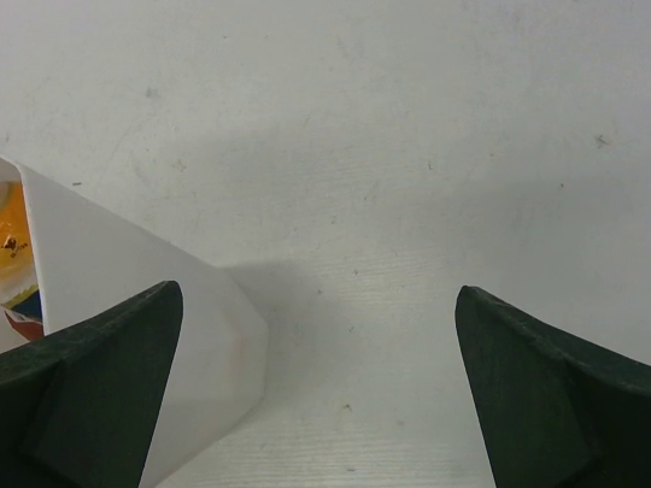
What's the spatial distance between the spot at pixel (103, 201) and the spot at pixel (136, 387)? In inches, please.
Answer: 17.4 in
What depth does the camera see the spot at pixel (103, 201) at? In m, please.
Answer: 0.503 m
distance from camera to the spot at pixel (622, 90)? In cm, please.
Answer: 39.9 cm
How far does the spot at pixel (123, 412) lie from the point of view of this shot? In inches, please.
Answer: 4.2 in
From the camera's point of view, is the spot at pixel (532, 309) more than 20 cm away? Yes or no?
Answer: yes
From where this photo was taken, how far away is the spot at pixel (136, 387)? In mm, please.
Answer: 113 mm
